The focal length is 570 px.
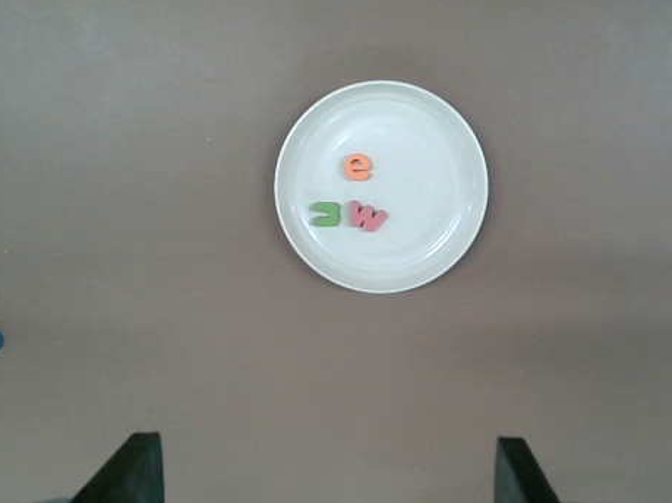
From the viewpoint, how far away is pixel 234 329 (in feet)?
1.94

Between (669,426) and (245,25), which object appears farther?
(669,426)

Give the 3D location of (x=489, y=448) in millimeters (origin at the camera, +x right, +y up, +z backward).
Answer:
(164, -210, -595)

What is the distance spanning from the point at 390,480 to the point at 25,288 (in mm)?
431

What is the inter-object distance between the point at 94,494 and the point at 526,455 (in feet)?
0.32

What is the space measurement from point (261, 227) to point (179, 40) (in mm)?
192

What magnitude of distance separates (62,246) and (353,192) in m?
0.30

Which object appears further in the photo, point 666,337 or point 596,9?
point 666,337

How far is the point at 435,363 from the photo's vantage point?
0.58m

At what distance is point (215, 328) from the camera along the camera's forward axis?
1.943 ft

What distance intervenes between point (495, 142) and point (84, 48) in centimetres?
40.0

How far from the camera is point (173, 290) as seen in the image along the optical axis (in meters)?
0.59

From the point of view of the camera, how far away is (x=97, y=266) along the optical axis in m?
0.59

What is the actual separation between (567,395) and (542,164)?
24.2 cm

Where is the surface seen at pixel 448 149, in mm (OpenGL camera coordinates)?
(107, 96, -527)

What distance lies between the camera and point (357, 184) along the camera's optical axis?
1.794 feet

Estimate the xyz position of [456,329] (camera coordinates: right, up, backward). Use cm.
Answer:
(12.3, -8.0, -57.2)

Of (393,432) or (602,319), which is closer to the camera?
(602,319)

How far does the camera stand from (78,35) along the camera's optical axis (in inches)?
21.35

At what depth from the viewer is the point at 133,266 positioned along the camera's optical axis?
1.920 ft

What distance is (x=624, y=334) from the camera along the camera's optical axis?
1.832 ft
